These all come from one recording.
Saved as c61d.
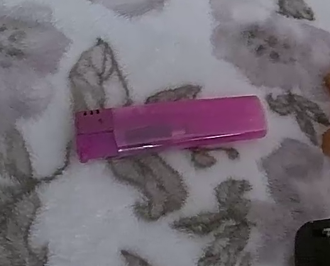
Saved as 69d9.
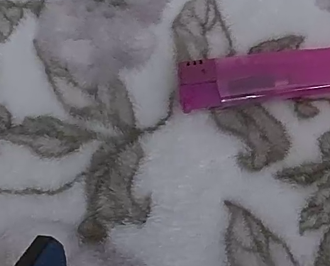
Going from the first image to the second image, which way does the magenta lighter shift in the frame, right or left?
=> right
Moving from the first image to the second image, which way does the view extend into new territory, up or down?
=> down
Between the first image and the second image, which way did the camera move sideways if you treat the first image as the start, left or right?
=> left
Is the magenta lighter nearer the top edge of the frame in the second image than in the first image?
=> yes
